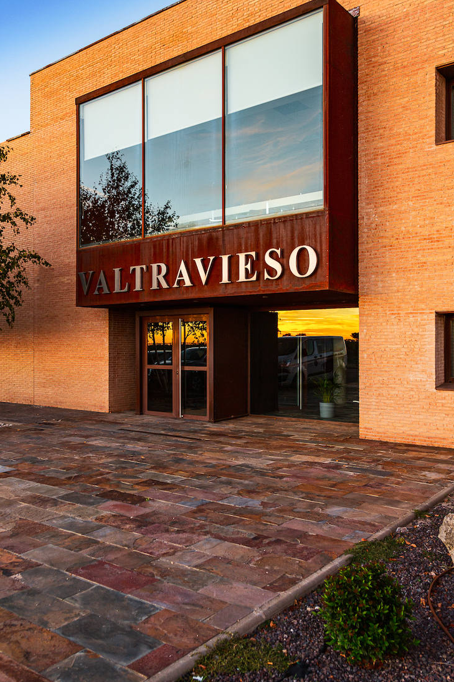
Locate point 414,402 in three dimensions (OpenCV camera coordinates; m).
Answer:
(3.16, 1.03, 9.81)

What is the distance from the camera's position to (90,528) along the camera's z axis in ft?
17.9

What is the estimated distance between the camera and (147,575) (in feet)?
14.4

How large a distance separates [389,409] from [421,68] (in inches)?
229

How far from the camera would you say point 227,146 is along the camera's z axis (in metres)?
10.7

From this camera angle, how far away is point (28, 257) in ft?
45.9

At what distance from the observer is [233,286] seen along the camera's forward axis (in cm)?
1057

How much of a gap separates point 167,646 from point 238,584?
0.96 metres

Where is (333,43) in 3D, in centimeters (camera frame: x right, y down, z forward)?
(178, -497, 959)

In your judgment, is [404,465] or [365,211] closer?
[404,465]

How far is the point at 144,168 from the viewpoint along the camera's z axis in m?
12.0

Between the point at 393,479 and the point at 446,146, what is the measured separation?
5533 millimetres

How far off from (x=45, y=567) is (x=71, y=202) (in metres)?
12.5

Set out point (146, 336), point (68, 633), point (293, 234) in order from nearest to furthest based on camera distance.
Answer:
point (68, 633) → point (293, 234) → point (146, 336)

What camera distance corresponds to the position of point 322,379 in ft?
44.5

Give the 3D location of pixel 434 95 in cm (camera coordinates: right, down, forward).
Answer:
(342, -405, 954)

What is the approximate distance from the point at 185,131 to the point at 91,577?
923 centimetres

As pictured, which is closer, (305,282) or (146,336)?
(305,282)

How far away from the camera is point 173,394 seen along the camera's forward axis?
13363 millimetres

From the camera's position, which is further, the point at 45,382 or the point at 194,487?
the point at 45,382

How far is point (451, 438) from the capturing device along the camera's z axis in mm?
9445

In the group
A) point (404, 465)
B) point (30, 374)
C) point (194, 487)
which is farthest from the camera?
point (30, 374)

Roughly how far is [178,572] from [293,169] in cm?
740
